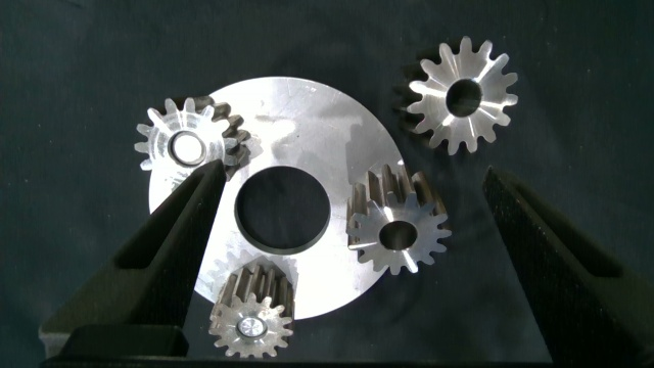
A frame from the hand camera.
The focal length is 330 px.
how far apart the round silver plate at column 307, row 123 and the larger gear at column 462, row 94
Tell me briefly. roughly 0.07 m
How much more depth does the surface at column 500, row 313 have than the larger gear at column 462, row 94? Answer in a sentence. The surface at column 500, row 313 is 0.06 m farther back.
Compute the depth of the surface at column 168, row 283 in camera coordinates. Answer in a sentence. I'd estimate 0.08 m.
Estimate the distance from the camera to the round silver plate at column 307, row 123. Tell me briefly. Approximately 0.16 m.
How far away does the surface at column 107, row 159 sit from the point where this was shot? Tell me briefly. Approximately 0.17 m.
